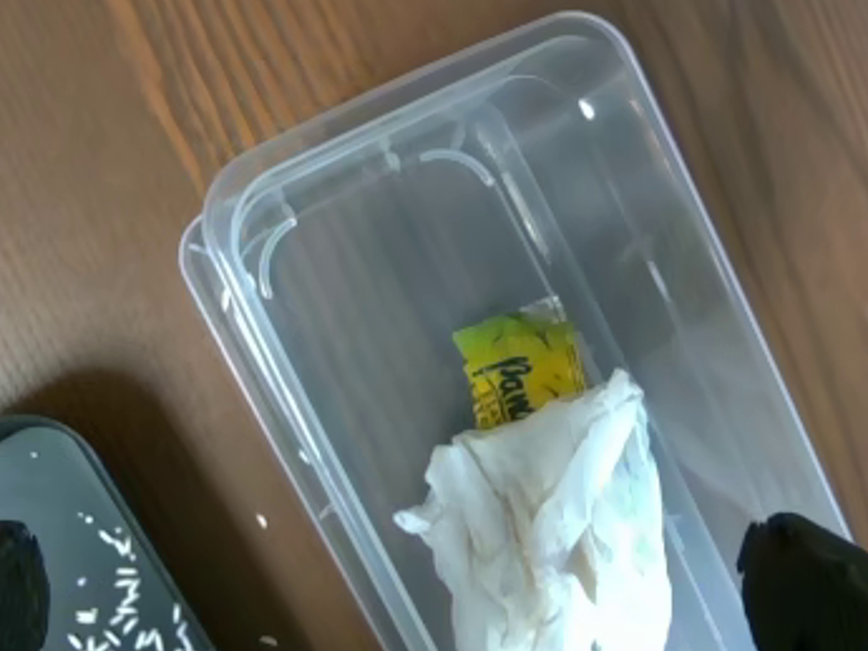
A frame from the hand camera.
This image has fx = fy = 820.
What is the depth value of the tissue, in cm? 30 cm
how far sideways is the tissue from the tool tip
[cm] right by 6 cm
